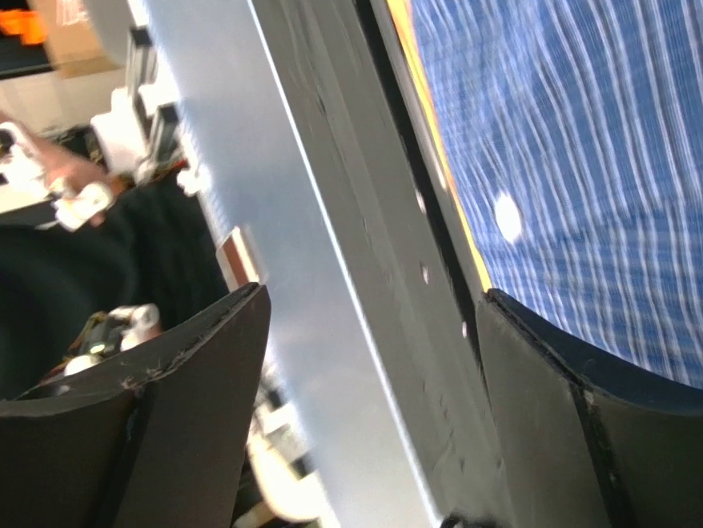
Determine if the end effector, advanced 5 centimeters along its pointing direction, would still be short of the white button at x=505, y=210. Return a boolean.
false
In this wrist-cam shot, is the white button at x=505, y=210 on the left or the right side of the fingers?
right
